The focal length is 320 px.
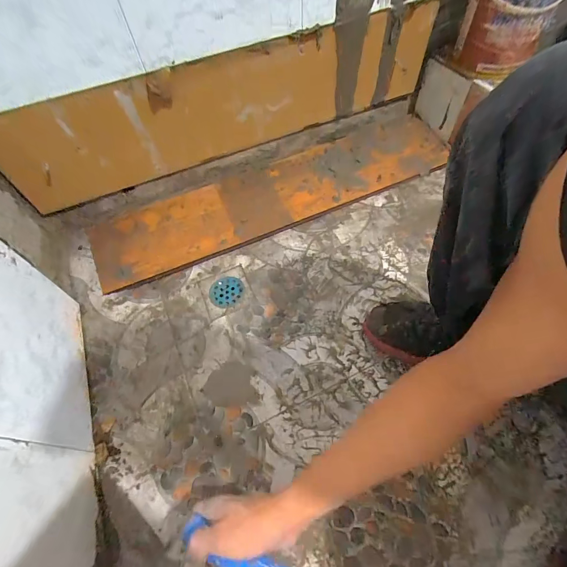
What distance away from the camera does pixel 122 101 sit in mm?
572

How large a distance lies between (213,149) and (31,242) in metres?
0.42

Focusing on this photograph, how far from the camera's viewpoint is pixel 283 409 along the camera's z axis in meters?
0.55

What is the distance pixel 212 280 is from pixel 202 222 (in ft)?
0.45

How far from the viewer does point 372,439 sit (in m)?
0.36

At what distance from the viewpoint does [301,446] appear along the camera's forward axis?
1.702 ft

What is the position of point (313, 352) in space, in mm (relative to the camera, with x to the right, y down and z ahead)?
(55, 128, 599)

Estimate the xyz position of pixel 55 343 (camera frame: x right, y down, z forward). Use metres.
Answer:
(-0.370, 0.098, 0.523)

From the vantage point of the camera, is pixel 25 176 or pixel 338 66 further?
pixel 338 66

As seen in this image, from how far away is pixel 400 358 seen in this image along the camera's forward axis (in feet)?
1.89

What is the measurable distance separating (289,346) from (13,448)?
40.7cm

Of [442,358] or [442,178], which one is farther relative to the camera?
[442,178]

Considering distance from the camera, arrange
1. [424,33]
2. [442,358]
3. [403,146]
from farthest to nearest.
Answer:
[403,146], [424,33], [442,358]

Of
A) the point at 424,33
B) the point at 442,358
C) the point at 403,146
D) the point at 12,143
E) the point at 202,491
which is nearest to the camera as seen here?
the point at 442,358

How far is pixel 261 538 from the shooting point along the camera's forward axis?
1.128ft

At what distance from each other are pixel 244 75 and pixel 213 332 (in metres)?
0.50

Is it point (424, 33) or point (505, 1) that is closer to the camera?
point (505, 1)

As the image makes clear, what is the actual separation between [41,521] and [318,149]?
851mm

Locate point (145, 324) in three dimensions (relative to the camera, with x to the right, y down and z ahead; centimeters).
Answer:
(-27.5, 8.2, 64.3)

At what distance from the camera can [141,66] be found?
54.8 cm

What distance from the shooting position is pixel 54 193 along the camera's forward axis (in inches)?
25.41

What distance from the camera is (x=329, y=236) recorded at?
72.8 centimetres

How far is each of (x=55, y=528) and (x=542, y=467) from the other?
0.66 m
